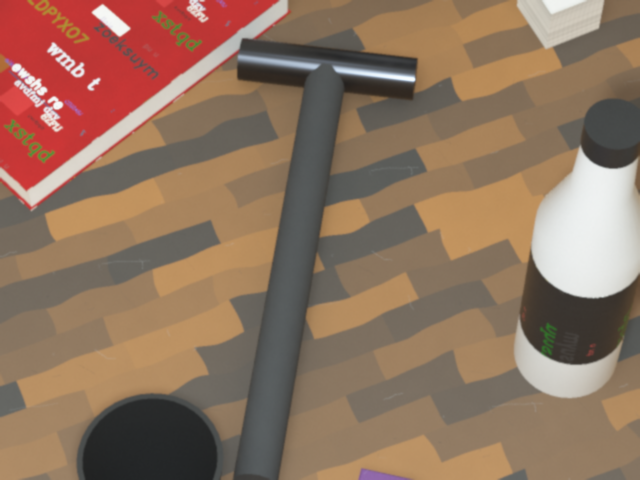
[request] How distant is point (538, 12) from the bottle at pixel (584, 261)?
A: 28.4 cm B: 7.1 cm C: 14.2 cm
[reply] A
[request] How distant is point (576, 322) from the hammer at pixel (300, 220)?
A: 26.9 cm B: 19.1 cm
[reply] B
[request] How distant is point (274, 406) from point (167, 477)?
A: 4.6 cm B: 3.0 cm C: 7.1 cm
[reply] C
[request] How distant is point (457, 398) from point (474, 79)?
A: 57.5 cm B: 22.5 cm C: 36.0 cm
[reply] B
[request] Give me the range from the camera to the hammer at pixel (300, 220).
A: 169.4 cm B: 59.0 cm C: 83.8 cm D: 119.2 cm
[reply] D
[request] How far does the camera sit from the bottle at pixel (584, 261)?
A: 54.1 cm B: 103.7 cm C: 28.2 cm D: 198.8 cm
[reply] B
